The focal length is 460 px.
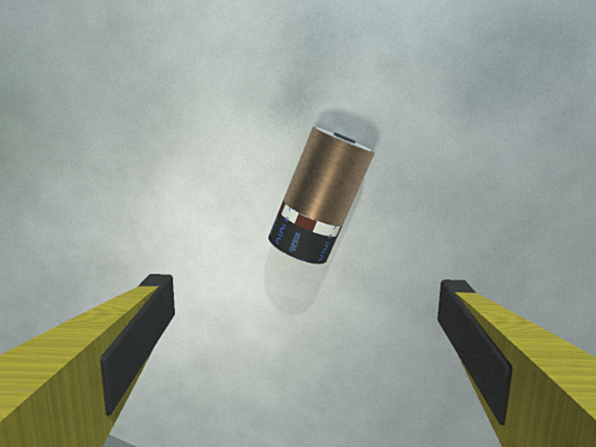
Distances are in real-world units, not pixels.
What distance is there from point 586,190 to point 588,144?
0.024 metres

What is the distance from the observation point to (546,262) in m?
0.253

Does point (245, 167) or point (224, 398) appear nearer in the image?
point (245, 167)

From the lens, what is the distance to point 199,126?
0.792ft

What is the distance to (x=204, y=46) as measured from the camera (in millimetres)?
231

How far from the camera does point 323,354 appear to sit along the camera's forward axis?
27.3 centimetres

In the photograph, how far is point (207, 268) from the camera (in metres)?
0.262

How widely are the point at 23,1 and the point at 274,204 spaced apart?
16.1 centimetres

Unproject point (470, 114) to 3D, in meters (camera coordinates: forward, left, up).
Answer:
(0.235, -0.088, 0.056)

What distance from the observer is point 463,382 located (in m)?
0.274

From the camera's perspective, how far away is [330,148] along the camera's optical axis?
210mm

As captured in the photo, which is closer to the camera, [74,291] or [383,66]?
[383,66]

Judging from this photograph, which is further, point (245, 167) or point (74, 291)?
point (74, 291)

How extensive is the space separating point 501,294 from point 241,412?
17.0 centimetres

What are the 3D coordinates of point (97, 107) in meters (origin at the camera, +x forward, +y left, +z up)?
(0.241, 0.105, 0.061)

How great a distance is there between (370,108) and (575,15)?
106 mm

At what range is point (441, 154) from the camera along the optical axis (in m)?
0.240
